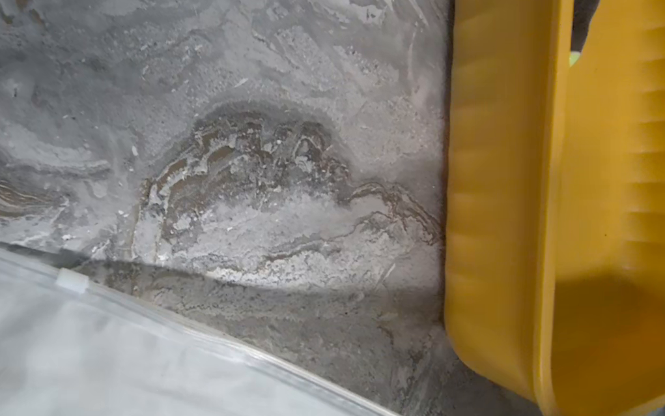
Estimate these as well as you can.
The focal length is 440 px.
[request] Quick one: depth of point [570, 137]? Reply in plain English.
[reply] Point [570, 137] appears at a camera distance of 37.7 cm.
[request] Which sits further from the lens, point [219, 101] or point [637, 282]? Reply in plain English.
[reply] Of point [637, 282] and point [219, 101], the more remote from the camera is point [637, 282].
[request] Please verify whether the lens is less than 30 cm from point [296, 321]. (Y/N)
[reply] Y
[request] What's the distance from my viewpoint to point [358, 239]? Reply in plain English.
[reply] Measured from the camera, point [358, 239] is 25.7 cm away.
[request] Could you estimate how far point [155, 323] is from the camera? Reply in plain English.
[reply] From the viewpoint of this photo, point [155, 323] is 18.1 cm away.
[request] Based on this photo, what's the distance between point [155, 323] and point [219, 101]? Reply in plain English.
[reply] Straight-line distance, point [155, 323] to point [219, 101]: 10.0 cm.
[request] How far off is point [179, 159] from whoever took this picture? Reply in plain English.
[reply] The depth at point [179, 159] is 18.8 cm.
